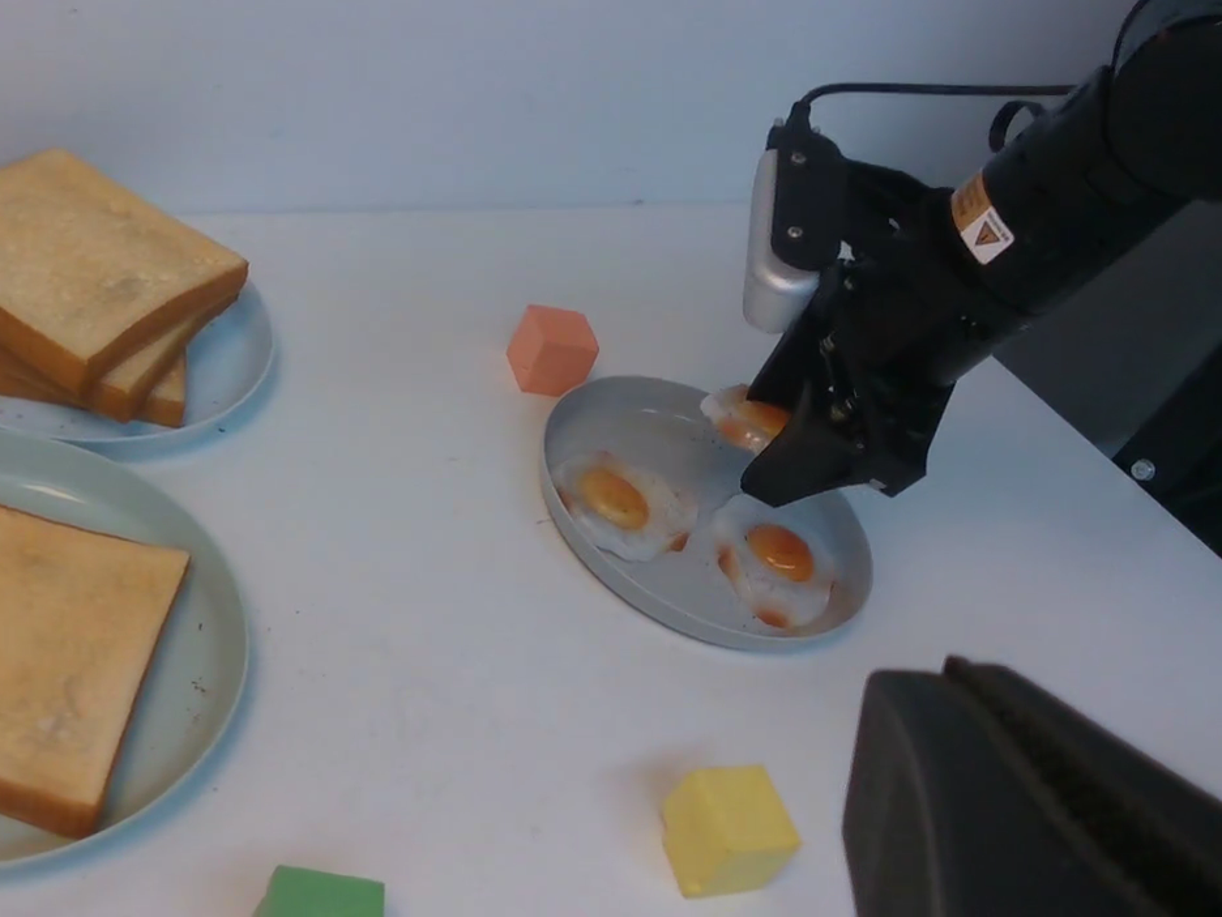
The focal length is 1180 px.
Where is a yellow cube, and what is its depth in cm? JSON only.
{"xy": [731, 836], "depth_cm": 42.3}
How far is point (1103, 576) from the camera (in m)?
0.726
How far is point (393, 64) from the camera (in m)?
0.655
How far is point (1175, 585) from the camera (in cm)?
75.0
